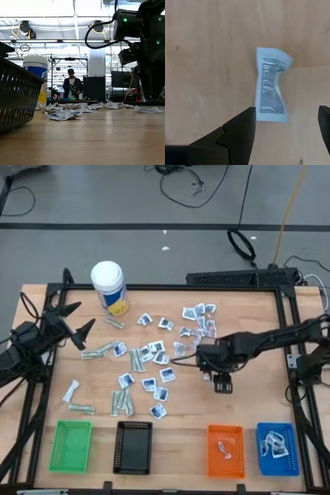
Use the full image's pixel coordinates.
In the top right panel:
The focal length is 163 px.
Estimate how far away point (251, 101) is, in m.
0.139
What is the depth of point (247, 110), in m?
0.096
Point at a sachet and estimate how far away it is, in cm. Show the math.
Location: (271, 86)
Opposite edges: (272, 121), (274, 48)
Size in the image = √((274 - 272)² + (121 - 48)²) = 73 px
Real size ≈ 6.3 cm
Distance = focal length × real size / size in the image = 163 × 6.3 / 73 = 14.1 cm
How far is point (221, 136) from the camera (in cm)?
6.4
